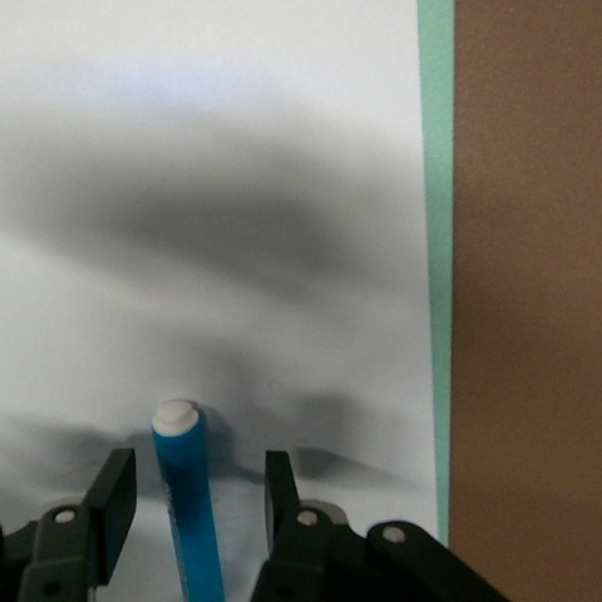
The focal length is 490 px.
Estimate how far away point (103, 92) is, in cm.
13.6
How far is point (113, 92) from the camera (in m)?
0.136
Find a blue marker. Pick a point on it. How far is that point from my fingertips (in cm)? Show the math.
Where the fingertips would meet: pixel (203, 479), depth ≈ 16.4 cm
Blue marker: pixel (186, 489), depth ≈ 15.7 cm
Ahead = object depth - fingertip depth = 15.7 - 16.4 = -0.7 cm
Right of the fingertips ≈ -0.5 cm
Down from the fingertips ≈ 0.1 cm
Total distance = √(ahead² + right² + down²) = √((-0.7)² + (-0.5)² + 0.1²) = 0.9 cm
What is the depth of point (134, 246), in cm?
14.8
